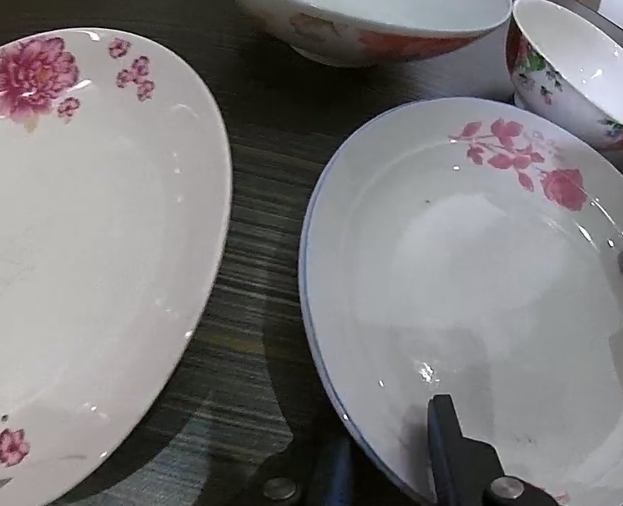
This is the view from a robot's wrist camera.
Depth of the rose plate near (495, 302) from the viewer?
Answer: 0.144 meters
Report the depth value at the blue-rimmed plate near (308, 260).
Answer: 0.113 meters
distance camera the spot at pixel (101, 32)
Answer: 0.144 meters
